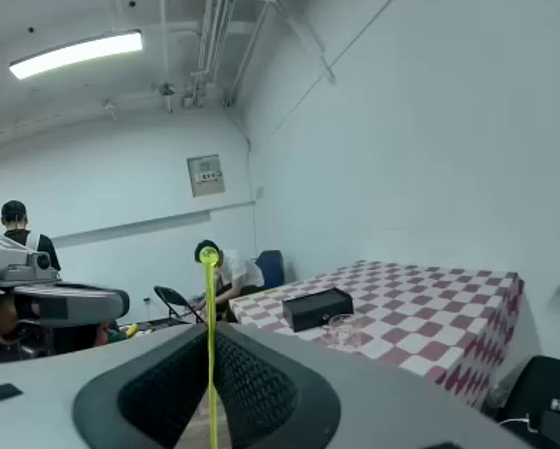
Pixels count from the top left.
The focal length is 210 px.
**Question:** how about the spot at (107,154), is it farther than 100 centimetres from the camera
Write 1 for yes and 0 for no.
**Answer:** 1

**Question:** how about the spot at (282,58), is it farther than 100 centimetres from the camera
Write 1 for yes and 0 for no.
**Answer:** 1

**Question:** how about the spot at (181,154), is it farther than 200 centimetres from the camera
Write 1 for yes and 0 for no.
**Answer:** 1

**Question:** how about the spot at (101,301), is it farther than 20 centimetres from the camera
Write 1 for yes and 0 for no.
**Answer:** 0

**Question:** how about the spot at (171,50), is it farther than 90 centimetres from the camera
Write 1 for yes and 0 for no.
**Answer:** 1

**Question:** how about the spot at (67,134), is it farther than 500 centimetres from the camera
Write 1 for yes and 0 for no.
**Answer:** 0

